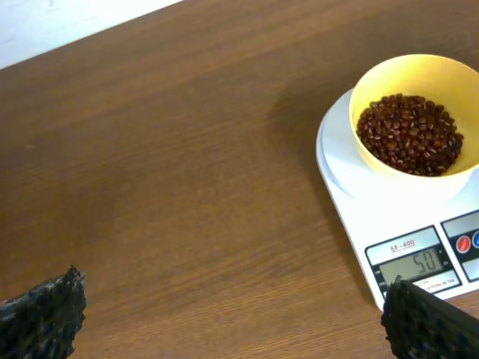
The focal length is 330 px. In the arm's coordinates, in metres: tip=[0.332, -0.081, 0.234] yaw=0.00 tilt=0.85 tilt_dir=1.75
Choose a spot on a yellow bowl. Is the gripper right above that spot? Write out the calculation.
Yellow bowl: at (431, 76)
Spot straight below the gripper: (285, 305)
Error right in the image ≈ 0.147 m
Error up in the image ≈ 0.197 m
Image right, in the arm's axes = (cos(yaw), sin(yaw)) = (cos(0.00), sin(0.00)) = (1.000, 0.000)
Image up, in the arm's axes = (-sin(yaw), cos(yaw)) = (0.000, 1.000)
Move = error right * image right + error up * image up = 0.147 * (1.000, 0.000) + 0.197 * (0.000, 1.000) = (0.147, 0.197) m
Target = tip + move = (0.332, -0.081) + (0.147, 0.197) = (0.479, 0.116) m
Length of the move = sqrt(0.147^2 + 0.197^2) = 0.246 m
Lined up (within 0.02 m)? 0.246 >= 0.02, so no
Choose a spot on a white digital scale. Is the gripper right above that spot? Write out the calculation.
White digital scale: at (455, 240)
Spot straight below the gripper: (285, 305)
Error right in the image ≈ 0.156 m
Error up in the image ≈ 0.055 m
Image right, in the arm's axes = (cos(yaw), sin(yaw)) = (cos(0.00), sin(0.00)) = (1.000, 0.000)
Image up, in the arm's axes = (-sin(yaw), cos(yaw)) = (0.000, 1.000)
Move = error right * image right + error up * image up = 0.156 * (1.000, 0.000) + 0.055 * (0.000, 1.000) = (0.156, 0.055) m
Target = tip + move = (0.332, -0.081) + (0.156, 0.055) = (0.488, -0.026) m
Length of the move = sqrt(0.156^2 + 0.055^2) = 0.165 m
Lined up (within 0.02 m)? 0.165 >= 0.02, so no
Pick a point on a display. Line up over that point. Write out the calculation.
Display: at (420, 264)
Spot straight below the gripper: (285, 305)
Error right in the image ≈ 0.123 m
Error up in the image ≈ 0.034 m
Image right, in the arm's axes = (cos(yaw), sin(yaw)) = (cos(0.00), sin(0.00)) = (1.000, 0.000)
Image up, in the arm's axes = (-sin(yaw), cos(yaw)) = (0.000, 1.000)
Move = error right * image right + error up * image up = 0.123 * (1.000, 0.000) + 0.034 * (0.000, 1.000) = (0.123, 0.034) m
Target = tip + move = (0.332, -0.081) + (0.123, 0.034) = (0.455, -0.047) m
Length of the move = sqrt(0.123^2 + 0.034^2) = 0.128 m
Lined up before moving (within 0.02 m)? 0.128 >= 0.02, so no
